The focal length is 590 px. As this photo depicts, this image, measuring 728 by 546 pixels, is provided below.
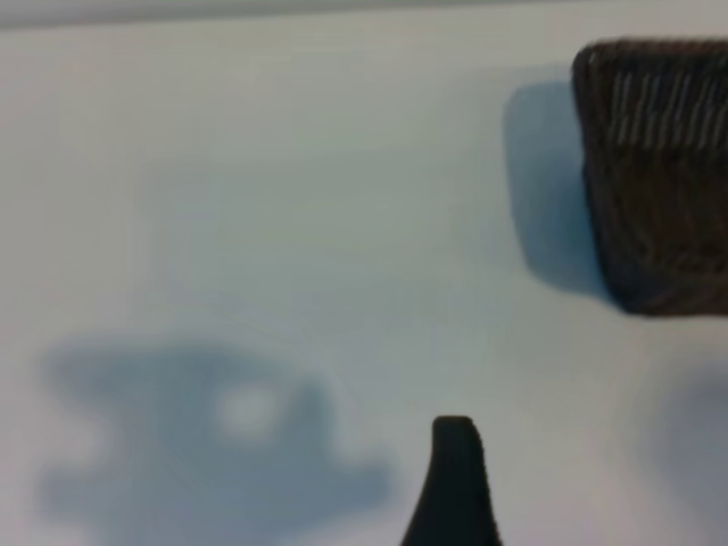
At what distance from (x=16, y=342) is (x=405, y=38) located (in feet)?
1.39

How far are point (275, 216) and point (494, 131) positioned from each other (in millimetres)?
210

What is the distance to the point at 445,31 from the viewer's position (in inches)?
22.86

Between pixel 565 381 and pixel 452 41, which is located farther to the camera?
pixel 452 41

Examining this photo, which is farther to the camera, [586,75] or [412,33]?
[412,33]

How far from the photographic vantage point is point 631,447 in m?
0.40

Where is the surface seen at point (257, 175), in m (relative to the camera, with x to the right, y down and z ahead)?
(-0.094, -0.068, 0.489)

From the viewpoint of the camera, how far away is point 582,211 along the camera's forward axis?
19.25 inches

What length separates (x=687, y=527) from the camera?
375 mm

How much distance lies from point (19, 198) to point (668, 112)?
52.5cm

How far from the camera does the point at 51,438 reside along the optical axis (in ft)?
1.25

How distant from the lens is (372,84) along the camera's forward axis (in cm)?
54.2

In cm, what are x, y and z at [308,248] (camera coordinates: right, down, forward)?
(-4.9, -0.7, 45.9)

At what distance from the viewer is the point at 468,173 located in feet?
1.65

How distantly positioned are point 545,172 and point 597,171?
99mm

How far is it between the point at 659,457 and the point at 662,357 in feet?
0.24

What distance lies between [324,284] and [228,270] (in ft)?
0.24

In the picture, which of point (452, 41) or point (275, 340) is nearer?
point (275, 340)

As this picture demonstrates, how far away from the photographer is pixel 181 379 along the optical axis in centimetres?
40.4

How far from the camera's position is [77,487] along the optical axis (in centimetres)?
36.8

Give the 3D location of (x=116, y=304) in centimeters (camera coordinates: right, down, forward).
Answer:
(-18.4, 3.4, 42.7)
